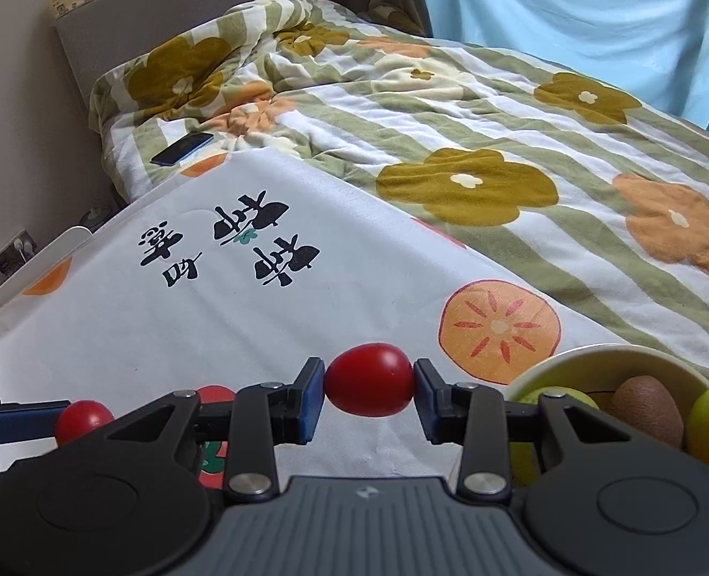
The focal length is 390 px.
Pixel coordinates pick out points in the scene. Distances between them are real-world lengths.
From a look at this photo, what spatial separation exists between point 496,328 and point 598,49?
1.35 meters

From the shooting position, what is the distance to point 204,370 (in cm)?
25.4

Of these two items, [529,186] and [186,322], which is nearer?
[186,322]

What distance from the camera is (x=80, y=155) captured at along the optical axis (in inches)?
40.49

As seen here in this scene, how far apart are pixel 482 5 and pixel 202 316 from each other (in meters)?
1.54

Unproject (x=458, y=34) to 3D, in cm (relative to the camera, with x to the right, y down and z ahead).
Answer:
(41.7, -102.5, 134.2)

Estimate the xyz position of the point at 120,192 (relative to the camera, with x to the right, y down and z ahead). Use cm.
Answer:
(-56.3, -22.2, 82.0)

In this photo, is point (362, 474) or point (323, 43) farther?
point (323, 43)

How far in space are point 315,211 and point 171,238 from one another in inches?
5.46

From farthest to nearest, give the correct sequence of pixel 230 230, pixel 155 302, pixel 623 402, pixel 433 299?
1. pixel 230 230
2. pixel 155 302
3. pixel 433 299
4. pixel 623 402

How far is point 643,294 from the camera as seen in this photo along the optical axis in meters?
0.46

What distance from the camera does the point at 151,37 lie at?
96.1cm

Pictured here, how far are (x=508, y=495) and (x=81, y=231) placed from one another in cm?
40.5

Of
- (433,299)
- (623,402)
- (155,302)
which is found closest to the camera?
(623,402)

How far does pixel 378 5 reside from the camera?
1393 mm

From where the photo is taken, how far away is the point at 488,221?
553mm

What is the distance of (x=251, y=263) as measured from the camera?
0.31 metres

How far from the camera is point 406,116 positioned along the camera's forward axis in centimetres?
82.6

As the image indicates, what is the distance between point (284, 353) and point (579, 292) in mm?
409

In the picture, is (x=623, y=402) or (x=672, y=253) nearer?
(x=623, y=402)

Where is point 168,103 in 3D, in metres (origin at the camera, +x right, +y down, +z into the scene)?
(-0.494, -0.479, 0.890)

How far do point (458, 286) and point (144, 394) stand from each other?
0.24 metres

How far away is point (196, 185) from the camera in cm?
39.4
